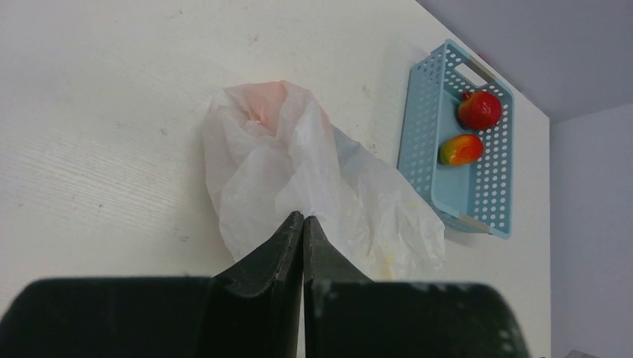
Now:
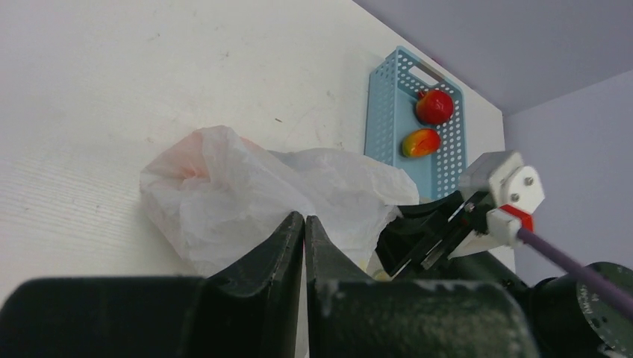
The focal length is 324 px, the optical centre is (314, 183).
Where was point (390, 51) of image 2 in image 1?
[437, 45]
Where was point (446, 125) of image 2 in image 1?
[491, 132]
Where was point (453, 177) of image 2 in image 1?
[494, 190]
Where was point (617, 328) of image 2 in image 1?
moved
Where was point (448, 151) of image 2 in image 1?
[490, 160]
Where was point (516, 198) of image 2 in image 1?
moved
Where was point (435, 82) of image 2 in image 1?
[483, 82]
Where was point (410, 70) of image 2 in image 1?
[457, 67]
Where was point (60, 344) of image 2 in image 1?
on the gripper
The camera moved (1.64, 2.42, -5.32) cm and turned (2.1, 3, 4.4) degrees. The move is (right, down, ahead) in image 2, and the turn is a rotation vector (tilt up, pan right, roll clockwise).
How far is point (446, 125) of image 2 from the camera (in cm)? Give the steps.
In image 1: (491, 132)
Lens distortion: small
Without the rotation = (491, 132) rotated by (-2.1, -3, -4.4) degrees = (465, 133)
Disparity in x = 465 - 446 = 19 px
Pixels from centre = 465 - 314 = 151 px
Depth = (focal length * move right - pixels from centre * move ahead) / disparity = (324 * 1.64 - 151 * (-5.32)) / 19 = (531.36 - (-803.32)) / 19 = 1334.68 / 19 = 70.2 cm
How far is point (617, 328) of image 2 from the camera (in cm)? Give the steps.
In image 1: it moved, so can't triangulate
Depth by eye ≈ 17.8 cm
